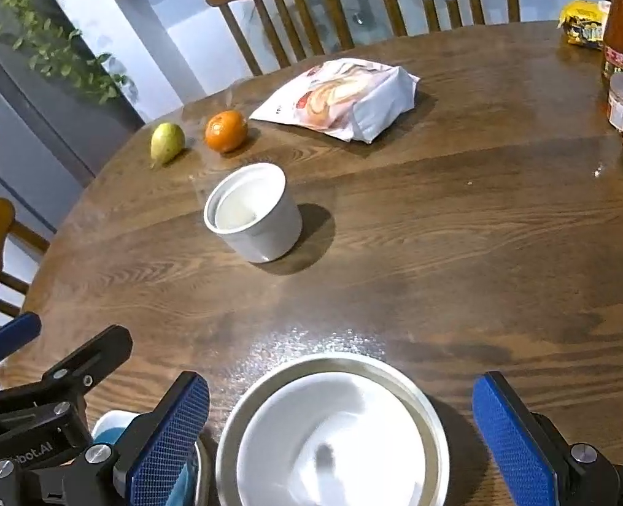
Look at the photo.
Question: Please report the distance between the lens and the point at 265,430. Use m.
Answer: 0.227 m

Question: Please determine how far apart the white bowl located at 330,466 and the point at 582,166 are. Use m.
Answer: 0.356 m

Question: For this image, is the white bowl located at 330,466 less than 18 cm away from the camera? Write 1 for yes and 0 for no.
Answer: 0

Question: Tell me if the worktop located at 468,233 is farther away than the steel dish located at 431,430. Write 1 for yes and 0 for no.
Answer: 1

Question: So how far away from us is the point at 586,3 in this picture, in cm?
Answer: 37.2 cm

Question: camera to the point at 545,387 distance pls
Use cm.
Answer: 21.3 cm

